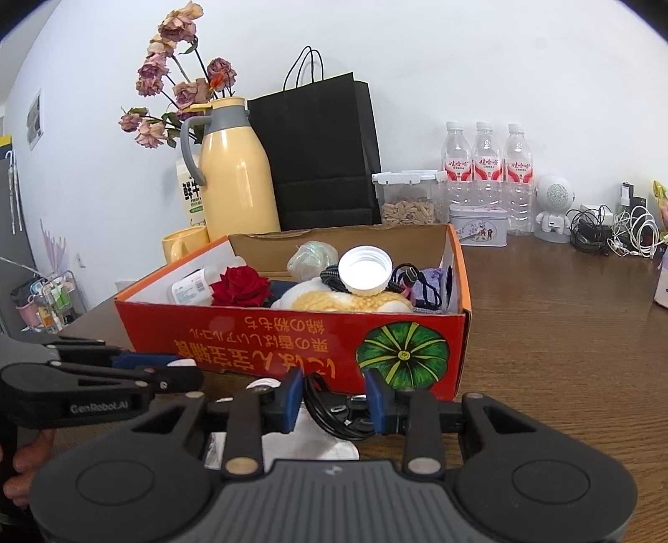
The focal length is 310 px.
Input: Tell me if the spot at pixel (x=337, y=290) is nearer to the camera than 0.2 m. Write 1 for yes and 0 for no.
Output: 0
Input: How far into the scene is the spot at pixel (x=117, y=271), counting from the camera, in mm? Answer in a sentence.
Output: The distance from the camera to the spot at pixel (x=117, y=271) is 1137 mm.
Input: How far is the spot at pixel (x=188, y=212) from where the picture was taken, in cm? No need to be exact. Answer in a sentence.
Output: The spot at pixel (x=188, y=212) appears at a camera distance of 61 cm.
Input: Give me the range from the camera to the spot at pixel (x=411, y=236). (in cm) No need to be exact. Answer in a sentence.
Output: Along the camera's viewing axis, the spot at pixel (x=411, y=236) is 37 cm out.
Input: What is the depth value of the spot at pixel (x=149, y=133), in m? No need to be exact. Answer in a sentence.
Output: From where the picture was taken, the spot at pixel (x=149, y=133) is about 0.50 m away.
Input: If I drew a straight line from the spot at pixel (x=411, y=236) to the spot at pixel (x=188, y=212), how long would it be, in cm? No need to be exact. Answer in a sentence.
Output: Taking depth into account, the spot at pixel (x=411, y=236) and the spot at pixel (x=188, y=212) are 49 cm apart.
